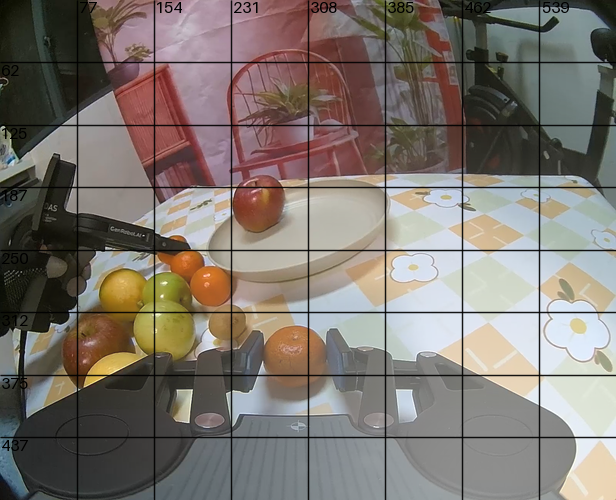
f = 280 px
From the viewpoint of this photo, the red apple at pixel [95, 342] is 17 centimetres away.
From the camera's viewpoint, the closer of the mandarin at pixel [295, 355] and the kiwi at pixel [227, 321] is the mandarin.
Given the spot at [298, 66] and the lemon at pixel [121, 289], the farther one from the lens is the spot at [298, 66].
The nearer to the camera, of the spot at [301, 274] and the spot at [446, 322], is the spot at [446, 322].
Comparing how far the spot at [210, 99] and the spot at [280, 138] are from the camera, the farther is the spot at [280, 138].
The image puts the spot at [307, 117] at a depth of 87 centimetres.
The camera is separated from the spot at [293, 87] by 80 centimetres.
